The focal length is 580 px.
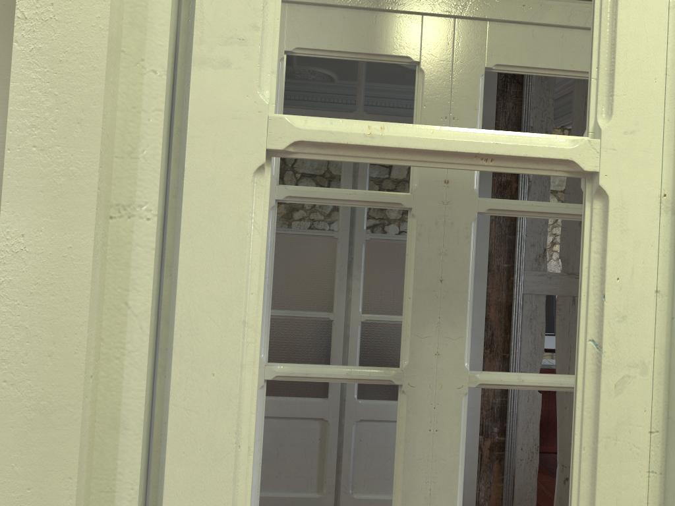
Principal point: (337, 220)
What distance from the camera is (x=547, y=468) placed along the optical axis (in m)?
4.04

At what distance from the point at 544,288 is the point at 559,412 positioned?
650 mm

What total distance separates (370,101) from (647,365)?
8.27ft

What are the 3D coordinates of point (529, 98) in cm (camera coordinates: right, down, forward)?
(100, -63, 304)

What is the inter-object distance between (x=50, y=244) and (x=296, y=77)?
8.41 ft

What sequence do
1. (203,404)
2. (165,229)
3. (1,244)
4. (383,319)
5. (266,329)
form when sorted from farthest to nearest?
(383,319), (266,329), (165,229), (203,404), (1,244)

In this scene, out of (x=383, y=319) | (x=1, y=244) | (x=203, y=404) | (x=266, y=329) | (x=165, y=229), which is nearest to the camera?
(x=1, y=244)

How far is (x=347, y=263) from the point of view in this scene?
2.95 metres

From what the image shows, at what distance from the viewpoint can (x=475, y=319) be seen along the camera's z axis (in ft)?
9.87

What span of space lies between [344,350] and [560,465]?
1285mm

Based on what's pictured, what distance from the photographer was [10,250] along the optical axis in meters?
0.51

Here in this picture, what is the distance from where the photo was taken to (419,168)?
1.45m

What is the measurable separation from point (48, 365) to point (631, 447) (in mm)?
566

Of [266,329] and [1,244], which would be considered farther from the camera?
[266,329]

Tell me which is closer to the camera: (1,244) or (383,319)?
(1,244)

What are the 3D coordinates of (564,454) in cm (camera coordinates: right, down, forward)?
(118, 122, 304)

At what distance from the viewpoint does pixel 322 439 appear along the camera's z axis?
2933mm

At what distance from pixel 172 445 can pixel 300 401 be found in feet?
8.06

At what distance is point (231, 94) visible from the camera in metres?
0.57

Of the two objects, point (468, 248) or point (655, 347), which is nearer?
point (655, 347)

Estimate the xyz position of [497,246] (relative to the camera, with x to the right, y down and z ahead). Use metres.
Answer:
(0.83, 0.14, 3.03)

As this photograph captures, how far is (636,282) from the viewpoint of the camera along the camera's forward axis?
60cm

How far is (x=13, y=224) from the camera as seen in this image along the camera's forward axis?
0.51 metres
